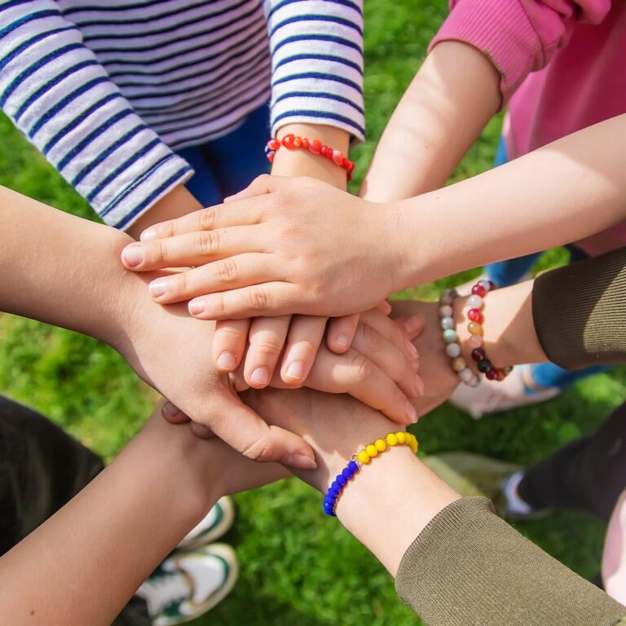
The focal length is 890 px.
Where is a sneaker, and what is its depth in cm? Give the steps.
Location: (484, 481)
Endpoints: (432, 455), (548, 513)
Span in the image = √((548 − 432)² + (513 − 455)²) = 130 px
Actual span ≈ 17.8 cm
Distance from the camera = focal length × actual span ÷ span in the image = 890 × 17.8 ÷ 130 = 121.9 cm
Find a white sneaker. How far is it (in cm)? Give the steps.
Location: (499, 394)
Endpoints: (450, 401), (558, 388)
Span in the image = √((558 − 450)² + (401 − 388)²) = 109 px
Actual span ≈ 15.2 cm
Distance from the camera = focal length × actual span ÷ span in the image = 890 × 15.2 ÷ 109 = 124.1 cm
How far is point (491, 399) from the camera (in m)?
1.237
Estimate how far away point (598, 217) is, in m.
0.817
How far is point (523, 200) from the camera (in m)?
0.813
